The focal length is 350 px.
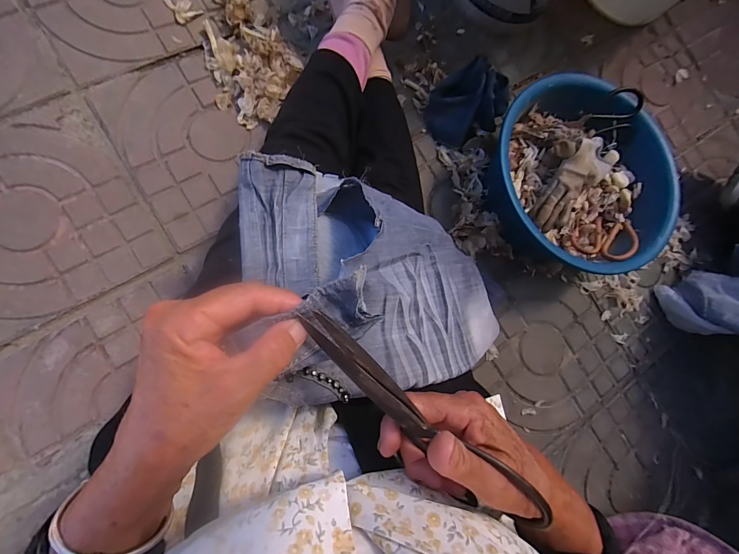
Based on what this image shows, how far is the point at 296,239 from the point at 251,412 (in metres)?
0.175

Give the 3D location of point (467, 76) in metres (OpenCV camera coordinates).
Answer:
(0.175, -0.361, 0.632)

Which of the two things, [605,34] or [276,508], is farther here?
[605,34]

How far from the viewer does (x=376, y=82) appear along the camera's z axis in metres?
0.534

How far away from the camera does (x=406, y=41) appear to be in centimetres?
69.1

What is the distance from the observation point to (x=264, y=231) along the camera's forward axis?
14.38 inches

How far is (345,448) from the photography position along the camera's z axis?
0.277 metres

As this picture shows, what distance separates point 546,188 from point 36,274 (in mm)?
797

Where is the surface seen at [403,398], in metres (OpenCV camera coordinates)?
(0.021, 0.074, 0.215)

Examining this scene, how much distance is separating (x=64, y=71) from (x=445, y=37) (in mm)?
672

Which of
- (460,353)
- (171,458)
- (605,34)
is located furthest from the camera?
(605,34)

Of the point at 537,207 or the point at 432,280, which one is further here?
the point at 537,207

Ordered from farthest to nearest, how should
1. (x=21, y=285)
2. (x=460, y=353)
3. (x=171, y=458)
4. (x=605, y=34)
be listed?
(x=605, y=34) → (x=21, y=285) → (x=460, y=353) → (x=171, y=458)

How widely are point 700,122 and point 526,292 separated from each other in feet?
1.985

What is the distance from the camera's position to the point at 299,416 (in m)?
0.290

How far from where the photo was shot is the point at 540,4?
2.202ft

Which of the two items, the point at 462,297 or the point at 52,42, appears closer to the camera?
the point at 462,297

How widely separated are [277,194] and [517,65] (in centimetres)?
65.5

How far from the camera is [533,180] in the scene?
1.960 feet

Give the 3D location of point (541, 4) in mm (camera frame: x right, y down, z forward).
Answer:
(327, -520, 671)

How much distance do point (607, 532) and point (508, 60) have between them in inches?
32.07

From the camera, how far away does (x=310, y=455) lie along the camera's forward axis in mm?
262

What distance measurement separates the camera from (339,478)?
20.7cm
